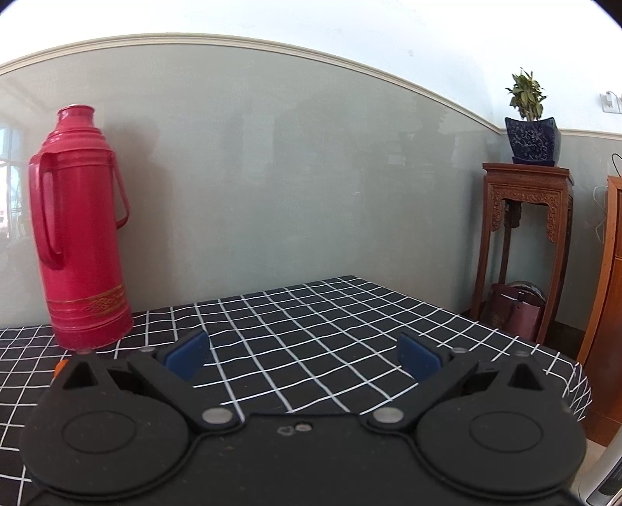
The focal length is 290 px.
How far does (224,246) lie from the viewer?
53.8cm

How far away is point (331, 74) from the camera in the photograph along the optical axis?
572mm

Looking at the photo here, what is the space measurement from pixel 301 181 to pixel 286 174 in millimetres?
37

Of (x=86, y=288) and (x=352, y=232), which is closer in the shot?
(x=86, y=288)

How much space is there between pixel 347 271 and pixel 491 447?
2.142 feet

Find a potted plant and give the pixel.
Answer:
[531, 129]

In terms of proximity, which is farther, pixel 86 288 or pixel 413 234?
pixel 413 234

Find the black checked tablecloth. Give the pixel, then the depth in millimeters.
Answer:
[311,319], 442 millimeters

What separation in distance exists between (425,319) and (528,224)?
907 mm

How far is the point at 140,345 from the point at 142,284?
0.163 metres

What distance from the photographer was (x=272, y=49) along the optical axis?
49.5 centimetres

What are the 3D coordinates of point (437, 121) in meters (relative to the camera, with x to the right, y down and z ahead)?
(0.422, -0.454, 0.766)

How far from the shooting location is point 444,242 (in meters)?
0.867

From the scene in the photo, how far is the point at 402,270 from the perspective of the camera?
0.784 m

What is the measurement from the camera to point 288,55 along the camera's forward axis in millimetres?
516

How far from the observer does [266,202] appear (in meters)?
0.562

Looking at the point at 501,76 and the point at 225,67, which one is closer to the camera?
the point at 225,67

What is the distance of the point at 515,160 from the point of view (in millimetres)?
703

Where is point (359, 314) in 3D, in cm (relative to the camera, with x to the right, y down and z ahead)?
(9.0, 8.0, 46.1)
